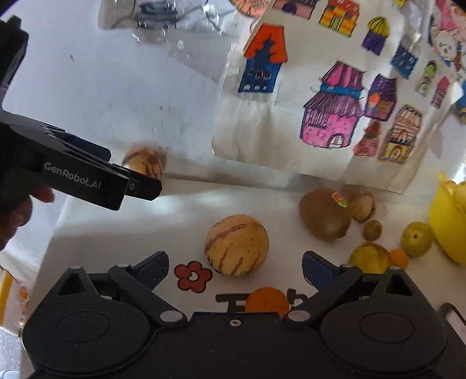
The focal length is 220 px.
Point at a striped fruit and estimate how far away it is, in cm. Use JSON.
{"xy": [236, 242], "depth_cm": 15.5}
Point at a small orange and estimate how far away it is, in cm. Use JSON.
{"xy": [267, 299], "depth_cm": 14.5}
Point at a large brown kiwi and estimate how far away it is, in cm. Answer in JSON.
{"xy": [329, 220], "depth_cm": 21.6}
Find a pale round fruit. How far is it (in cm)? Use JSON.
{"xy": [418, 237], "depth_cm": 21.9}
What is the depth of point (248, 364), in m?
0.039
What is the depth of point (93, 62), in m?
0.157
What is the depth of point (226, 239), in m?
0.157
